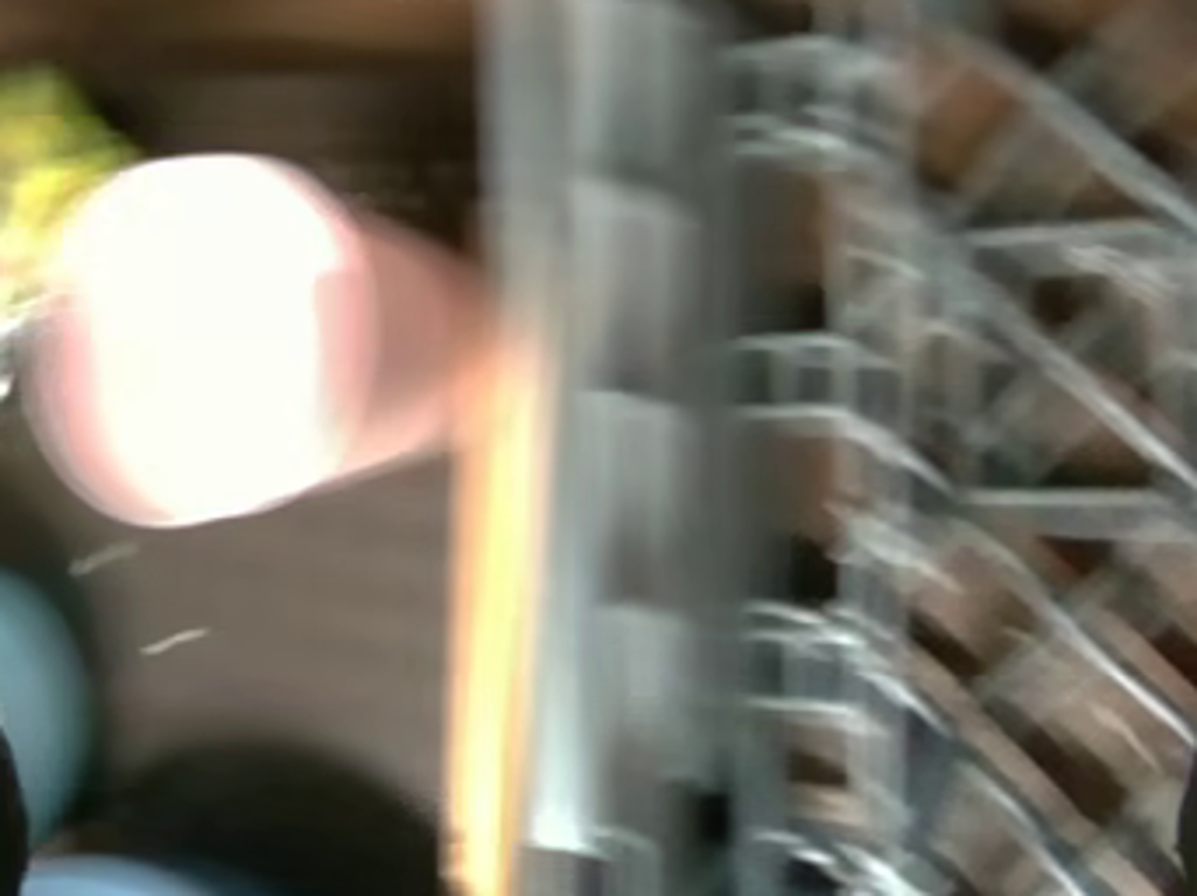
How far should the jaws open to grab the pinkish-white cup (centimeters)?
9.8
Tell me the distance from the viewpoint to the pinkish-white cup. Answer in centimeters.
23.4
